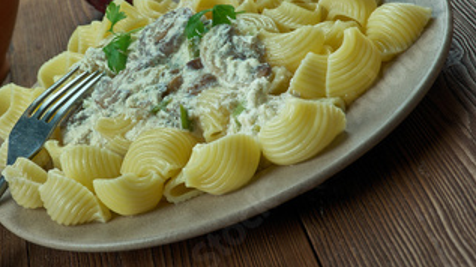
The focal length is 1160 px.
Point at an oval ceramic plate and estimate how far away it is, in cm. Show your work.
Position in the image: (274, 180)
Edge pixels: (57, 248), (449, 23)
Span in pixels = sqrt((449 - 57)^2 + (248 - 23)^2) = 452 px
Physical span: about 24.0 cm
Distance from the camera = focal length * physical span / span in pixels = 1160 * 24.0 / 452 = 61.6 cm
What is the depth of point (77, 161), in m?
0.661
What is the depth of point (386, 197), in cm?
60.8
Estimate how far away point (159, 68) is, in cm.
69.6
